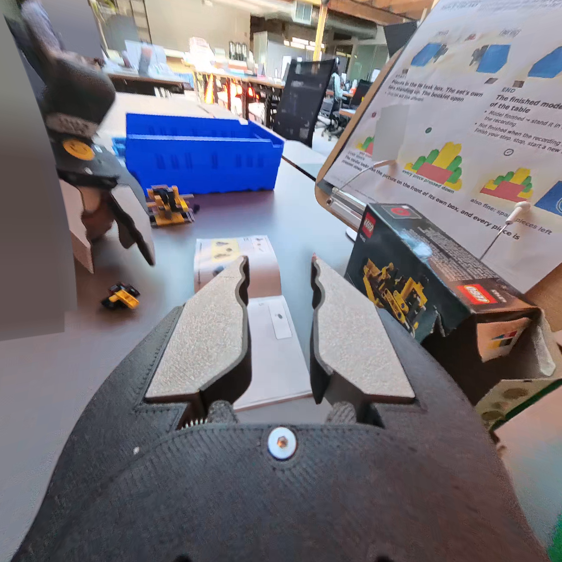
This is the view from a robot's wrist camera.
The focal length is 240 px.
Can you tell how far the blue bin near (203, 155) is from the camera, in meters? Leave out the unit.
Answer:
0.425
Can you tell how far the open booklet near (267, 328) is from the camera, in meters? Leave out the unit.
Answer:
0.243
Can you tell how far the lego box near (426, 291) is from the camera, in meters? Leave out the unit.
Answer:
0.159
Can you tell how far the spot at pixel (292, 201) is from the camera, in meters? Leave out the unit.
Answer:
0.503
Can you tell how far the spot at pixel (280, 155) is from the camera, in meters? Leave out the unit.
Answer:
0.482
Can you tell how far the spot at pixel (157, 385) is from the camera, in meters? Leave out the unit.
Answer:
0.065
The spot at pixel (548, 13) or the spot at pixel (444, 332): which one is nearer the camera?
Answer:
spot at pixel (444, 332)
